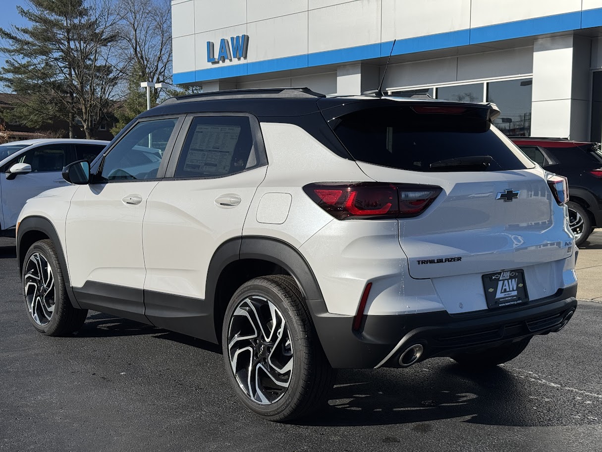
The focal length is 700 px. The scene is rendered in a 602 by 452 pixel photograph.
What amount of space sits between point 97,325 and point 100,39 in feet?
155

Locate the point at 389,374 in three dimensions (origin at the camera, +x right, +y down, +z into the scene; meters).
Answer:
(0.61, 1.02, 4.83)

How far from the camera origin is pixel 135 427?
3824 millimetres

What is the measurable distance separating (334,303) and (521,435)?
50.1 inches

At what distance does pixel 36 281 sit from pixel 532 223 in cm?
404

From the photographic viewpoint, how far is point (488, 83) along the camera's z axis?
17172mm

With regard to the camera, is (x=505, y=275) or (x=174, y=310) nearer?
(x=505, y=275)

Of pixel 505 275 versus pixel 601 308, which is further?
pixel 601 308

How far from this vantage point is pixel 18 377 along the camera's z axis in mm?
4707

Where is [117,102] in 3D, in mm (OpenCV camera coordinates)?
(-14667, -9804, 55688)

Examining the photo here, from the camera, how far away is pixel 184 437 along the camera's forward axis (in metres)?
3.69

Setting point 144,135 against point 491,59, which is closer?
point 144,135

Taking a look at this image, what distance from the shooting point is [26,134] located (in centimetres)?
5897

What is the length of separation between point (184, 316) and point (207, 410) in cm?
60

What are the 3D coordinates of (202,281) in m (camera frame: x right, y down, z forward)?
(-0.59, 0.33, 4.18)

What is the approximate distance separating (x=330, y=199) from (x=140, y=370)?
2.19 metres

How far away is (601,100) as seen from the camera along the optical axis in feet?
50.5

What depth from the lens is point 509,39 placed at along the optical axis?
15.7m

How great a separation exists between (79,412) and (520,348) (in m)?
2.88

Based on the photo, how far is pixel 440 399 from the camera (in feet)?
14.1

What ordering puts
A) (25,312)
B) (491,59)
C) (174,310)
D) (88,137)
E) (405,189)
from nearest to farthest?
(405,189) → (174,310) → (25,312) → (491,59) → (88,137)

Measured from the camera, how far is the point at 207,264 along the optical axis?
162 inches

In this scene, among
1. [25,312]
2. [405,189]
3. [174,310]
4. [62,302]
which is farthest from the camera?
[25,312]
